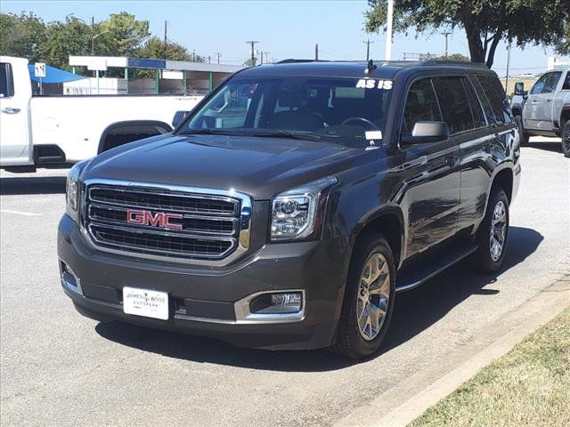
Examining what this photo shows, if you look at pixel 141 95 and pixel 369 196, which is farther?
pixel 141 95

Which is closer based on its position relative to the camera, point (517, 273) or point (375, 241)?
point (375, 241)

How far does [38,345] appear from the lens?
538cm

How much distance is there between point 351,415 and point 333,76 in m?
2.86

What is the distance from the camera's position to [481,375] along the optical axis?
4332mm

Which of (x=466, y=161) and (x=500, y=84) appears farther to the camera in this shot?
(x=500, y=84)

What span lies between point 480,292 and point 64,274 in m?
3.68

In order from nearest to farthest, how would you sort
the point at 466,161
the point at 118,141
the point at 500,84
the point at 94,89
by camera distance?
1. the point at 466,161
2. the point at 500,84
3. the point at 118,141
4. the point at 94,89

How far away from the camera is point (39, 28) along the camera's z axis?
79.1m

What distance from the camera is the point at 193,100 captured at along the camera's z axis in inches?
504

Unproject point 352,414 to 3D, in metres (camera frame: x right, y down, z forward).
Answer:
(0.37, 1.11, 4.13)

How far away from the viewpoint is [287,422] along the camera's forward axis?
13.7 ft

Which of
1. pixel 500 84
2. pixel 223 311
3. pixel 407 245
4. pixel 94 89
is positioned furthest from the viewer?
pixel 94 89

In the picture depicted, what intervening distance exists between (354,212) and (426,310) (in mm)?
2030

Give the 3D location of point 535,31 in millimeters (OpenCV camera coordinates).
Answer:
(9795, -7116, 29266)

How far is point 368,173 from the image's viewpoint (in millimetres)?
4926

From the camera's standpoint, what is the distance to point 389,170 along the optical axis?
5.16 meters

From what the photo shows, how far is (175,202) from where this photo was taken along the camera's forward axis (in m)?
4.49

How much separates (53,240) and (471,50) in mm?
26223

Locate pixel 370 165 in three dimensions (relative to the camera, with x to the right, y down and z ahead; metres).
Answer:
(0.57, -0.32, 5.00)

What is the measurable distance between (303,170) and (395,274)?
49.8 inches

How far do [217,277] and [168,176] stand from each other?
713 mm

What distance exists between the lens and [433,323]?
5.98 m
